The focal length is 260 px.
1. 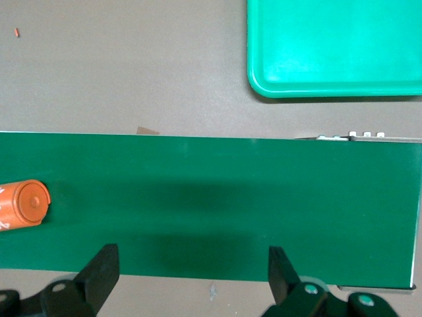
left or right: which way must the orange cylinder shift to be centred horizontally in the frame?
right
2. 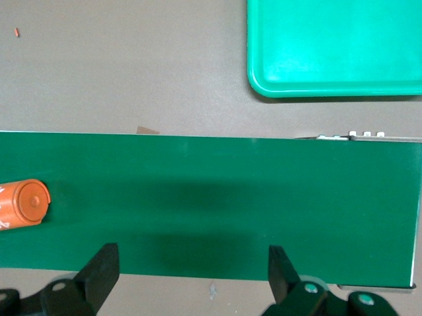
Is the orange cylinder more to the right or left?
left
